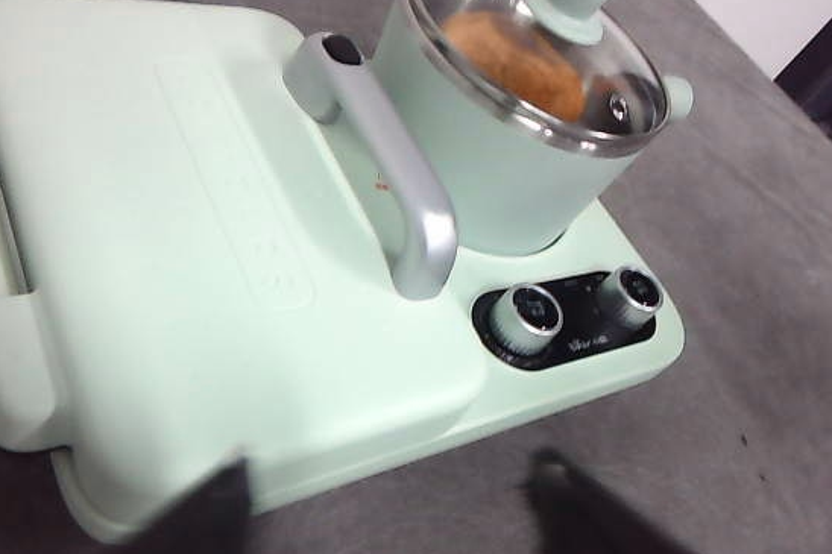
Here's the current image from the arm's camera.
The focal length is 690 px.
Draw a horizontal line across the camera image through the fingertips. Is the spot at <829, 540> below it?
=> Yes
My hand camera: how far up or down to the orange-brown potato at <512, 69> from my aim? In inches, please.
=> Up: 2.4 in
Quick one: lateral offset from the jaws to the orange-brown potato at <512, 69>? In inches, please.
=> Right: 2.5 in
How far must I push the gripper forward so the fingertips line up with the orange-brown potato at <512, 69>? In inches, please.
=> 11.3 in
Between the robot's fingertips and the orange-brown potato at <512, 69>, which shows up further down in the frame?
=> The robot's fingertips
